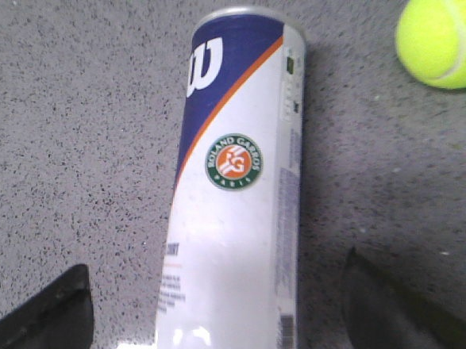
| required vertical fingertip shift to the ball near x=431, y=27, wrist frame | up 7.4 cm |
| lateral correction for the ball near x=431, y=27 | right |
| forward TCP travel left to the ball near x=431, y=27 | 13.6 cm |
